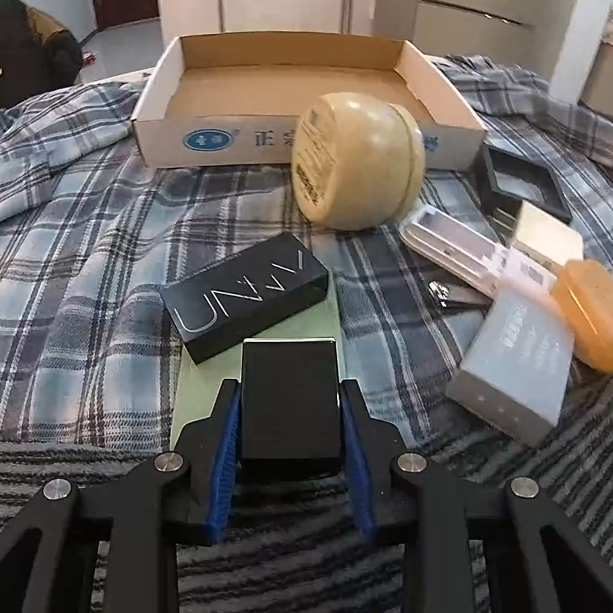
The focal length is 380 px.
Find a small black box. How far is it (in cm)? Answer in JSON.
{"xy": [264, 284], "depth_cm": 15.9}
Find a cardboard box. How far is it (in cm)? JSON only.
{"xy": [227, 97], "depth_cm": 29.7}
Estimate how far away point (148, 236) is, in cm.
20.4
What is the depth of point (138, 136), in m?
0.213
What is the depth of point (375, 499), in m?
0.068
